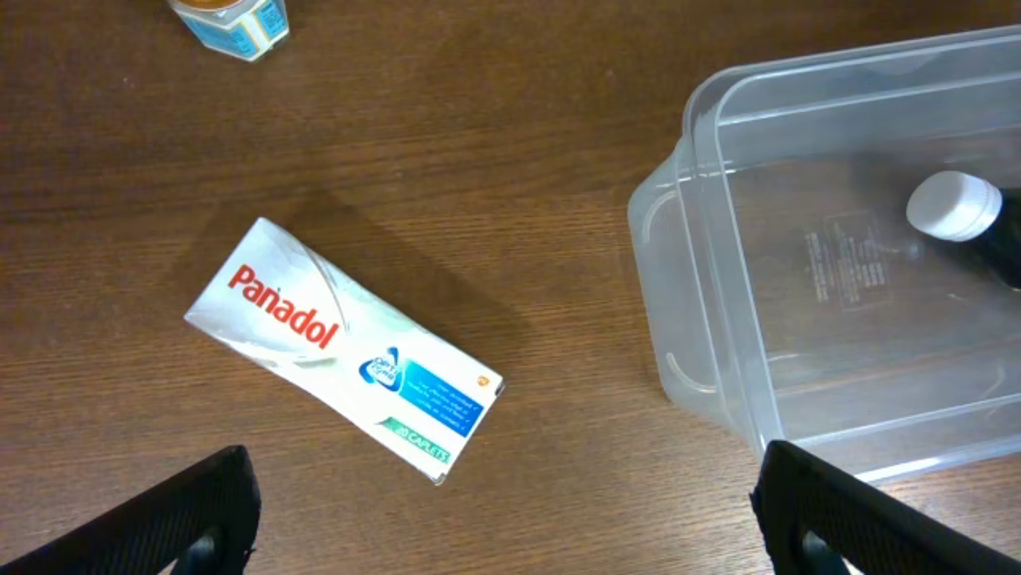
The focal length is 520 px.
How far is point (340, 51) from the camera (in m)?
0.248
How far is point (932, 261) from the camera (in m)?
0.268
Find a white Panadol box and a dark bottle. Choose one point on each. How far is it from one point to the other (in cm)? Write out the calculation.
White Panadol box: at (281, 305), depth ≈ 20.4 cm
Dark bottle: at (962, 210), depth ≈ 23.7 cm
Offset in the image plane ≈ 30.2 cm
Depth offset = 23.7 - 20.4 = 3.3 cm
Total distance = √(offset in the image plane² + depth offset²) = √(30.2² + 3.3²) = 30.4 cm
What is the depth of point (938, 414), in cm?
26.1
